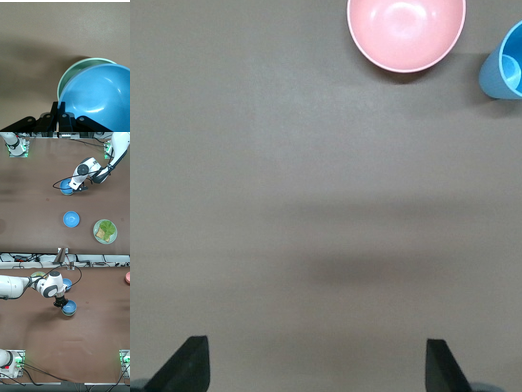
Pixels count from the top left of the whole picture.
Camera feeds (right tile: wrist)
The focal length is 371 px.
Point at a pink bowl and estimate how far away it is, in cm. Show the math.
Location: (406, 22)
Edges: (348, 27), (462, 27)
Apparent size = 462 - 348 = 114 px
True size ~ 13.2 cm
Distance from the camera = focal length * true size / apparent size = 371 * 13.2 / 114 = 43.0 cm
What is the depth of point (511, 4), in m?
0.468
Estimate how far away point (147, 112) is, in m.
0.500
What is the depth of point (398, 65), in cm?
45.4
